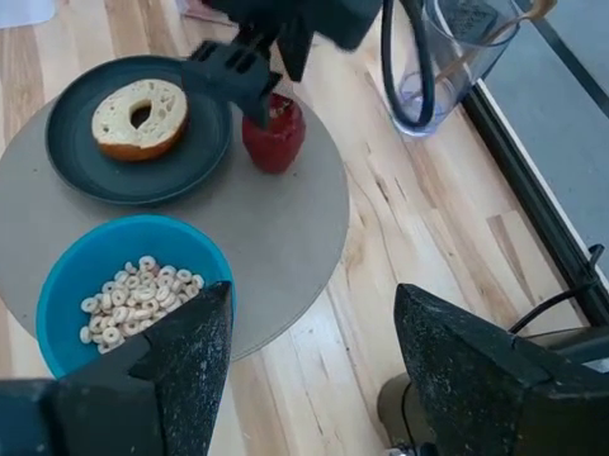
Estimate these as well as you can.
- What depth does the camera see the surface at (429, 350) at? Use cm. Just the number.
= 8.8
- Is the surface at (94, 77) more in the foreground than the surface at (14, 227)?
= no
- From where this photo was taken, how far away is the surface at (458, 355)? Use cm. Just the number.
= 7.7
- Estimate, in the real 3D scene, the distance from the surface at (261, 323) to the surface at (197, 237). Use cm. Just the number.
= 10.5
